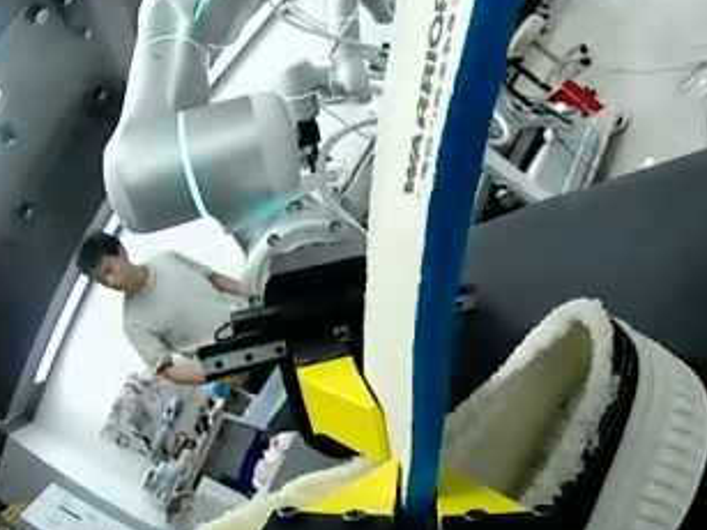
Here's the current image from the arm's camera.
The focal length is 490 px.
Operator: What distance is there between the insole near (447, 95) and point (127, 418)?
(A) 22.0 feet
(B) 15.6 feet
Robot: (B)
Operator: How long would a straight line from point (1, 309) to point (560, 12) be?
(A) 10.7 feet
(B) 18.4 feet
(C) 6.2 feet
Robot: (B)
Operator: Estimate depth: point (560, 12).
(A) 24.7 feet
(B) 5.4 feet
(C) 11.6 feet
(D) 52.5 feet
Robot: (C)
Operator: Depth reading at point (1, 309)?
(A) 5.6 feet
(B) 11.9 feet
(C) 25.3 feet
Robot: (B)
